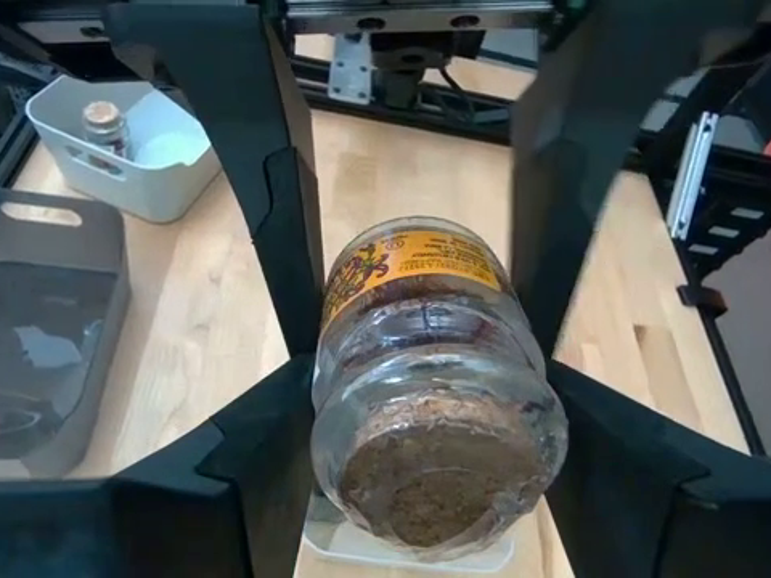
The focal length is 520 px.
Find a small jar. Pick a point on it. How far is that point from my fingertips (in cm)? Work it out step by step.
Where the fingertips would meet: at (420, 385), depth ≈ 11.0 cm
Small jar: at (440, 434), depth ≈ 6.8 cm
Forward = object depth − fingertip depth = 6.8 − 11.0 = -4.2 cm
Right of the fingertips ≈ -0.1 cm
Down from the fingertips ≈ -0.1 cm
Total distance = √(forward² + right² + down²) = √((-4.2)² + (-0.1)² + (-0.1)²) = 4.2 cm
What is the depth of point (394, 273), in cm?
9.4
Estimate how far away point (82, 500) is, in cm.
3.4
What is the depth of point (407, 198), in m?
0.583
